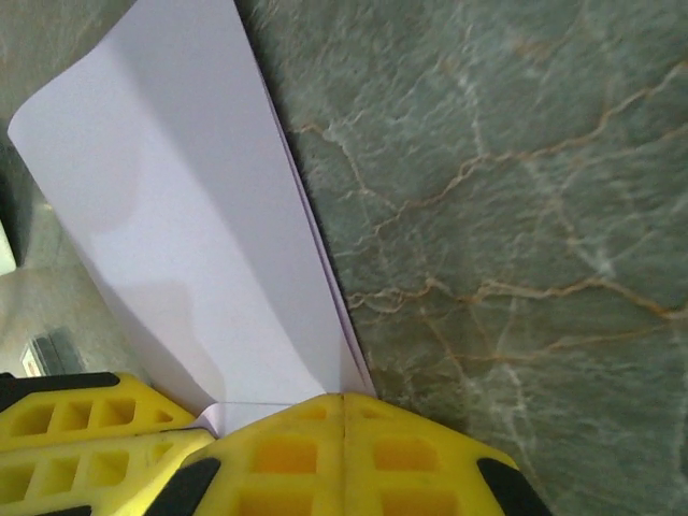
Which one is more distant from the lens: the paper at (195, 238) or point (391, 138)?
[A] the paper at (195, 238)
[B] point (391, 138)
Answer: [A]
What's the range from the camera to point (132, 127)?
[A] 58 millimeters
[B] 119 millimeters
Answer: [B]
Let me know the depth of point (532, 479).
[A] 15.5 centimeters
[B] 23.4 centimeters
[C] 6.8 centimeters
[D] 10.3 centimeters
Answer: [C]
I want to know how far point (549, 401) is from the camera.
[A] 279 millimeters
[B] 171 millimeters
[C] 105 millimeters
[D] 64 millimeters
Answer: [D]
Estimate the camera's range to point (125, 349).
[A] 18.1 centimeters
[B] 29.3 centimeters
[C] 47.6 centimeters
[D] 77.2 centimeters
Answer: [A]
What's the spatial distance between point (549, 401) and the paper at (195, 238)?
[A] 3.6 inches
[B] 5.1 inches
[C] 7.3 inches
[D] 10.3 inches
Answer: [A]
